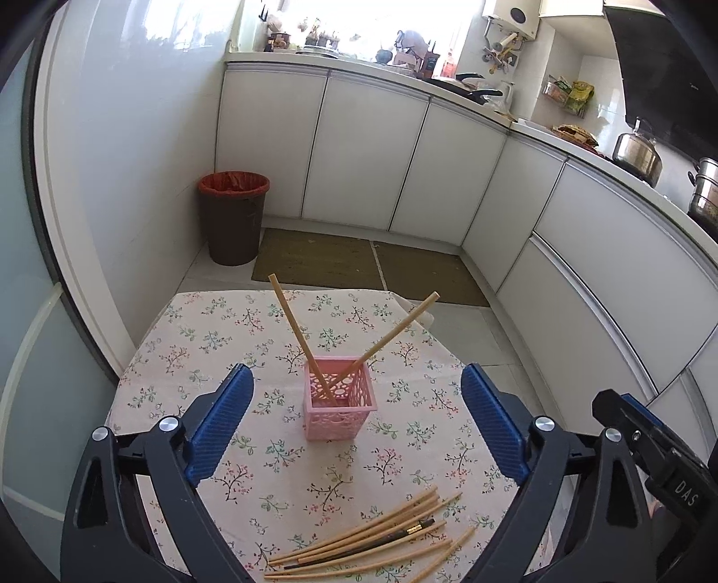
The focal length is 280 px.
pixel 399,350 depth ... 50 cm.
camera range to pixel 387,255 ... 126 cm.
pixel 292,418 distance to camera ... 35 cm.
